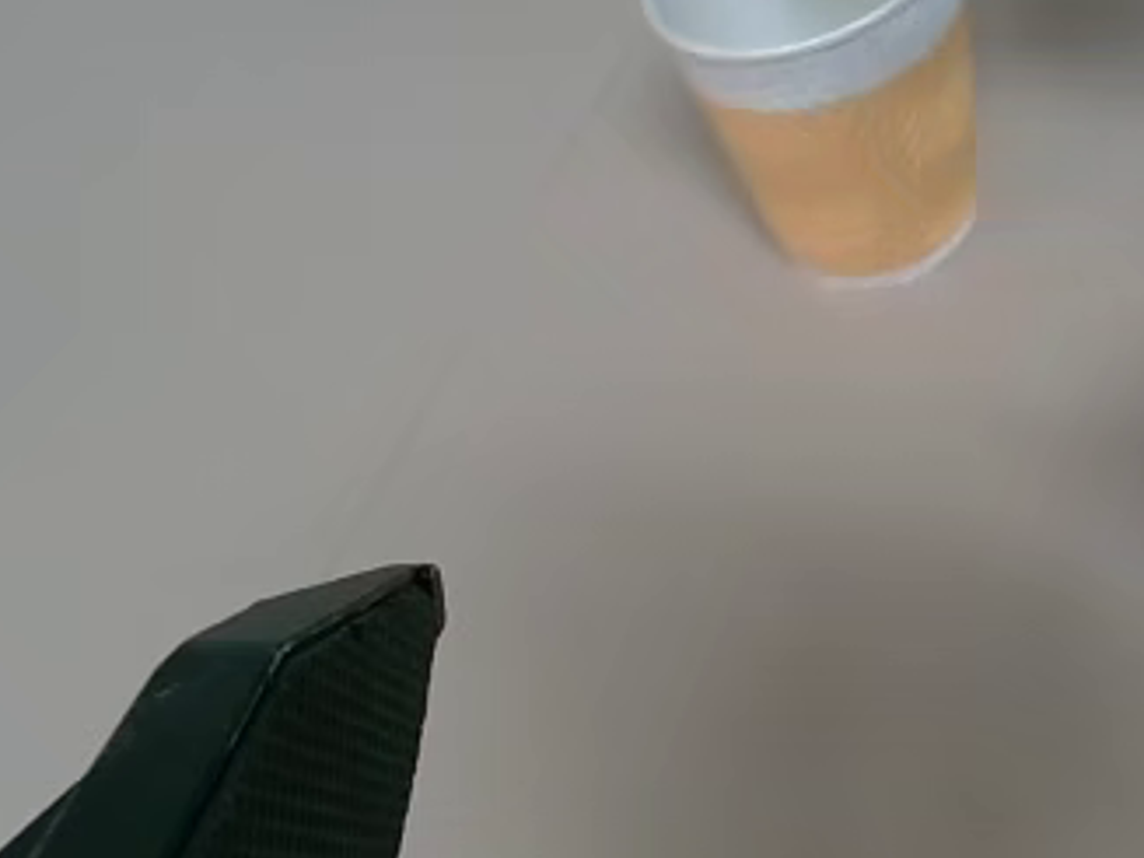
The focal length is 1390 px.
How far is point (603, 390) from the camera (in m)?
0.362
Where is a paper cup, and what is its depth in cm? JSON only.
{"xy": [827, 64], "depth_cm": 28.6}
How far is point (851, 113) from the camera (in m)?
0.299
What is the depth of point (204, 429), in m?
0.398
